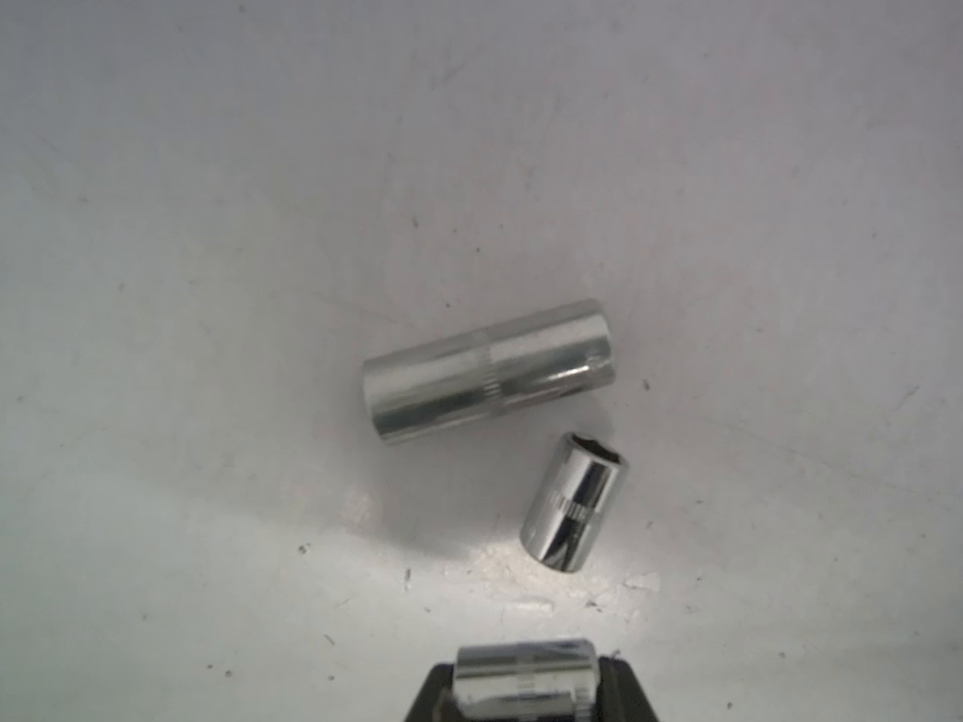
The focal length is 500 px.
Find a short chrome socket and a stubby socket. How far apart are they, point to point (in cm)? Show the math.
Short chrome socket: at (523, 668), depth: about 7.9 cm
Stubby socket: at (577, 511), depth: about 10.5 cm
Offset across the image: about 2.1 cm
Depth offset = 10.5 - 7.9 = 2.6 cm
Distance = sqrt(offset across the image^2 + depth offset^2) = sqrt(2.1^2 + 2.6^2) = 3.3 cm
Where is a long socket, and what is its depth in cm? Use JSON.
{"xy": [488, 371], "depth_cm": 9.7}
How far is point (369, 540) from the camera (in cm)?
11.4
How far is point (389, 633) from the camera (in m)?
0.121
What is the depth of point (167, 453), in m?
0.102
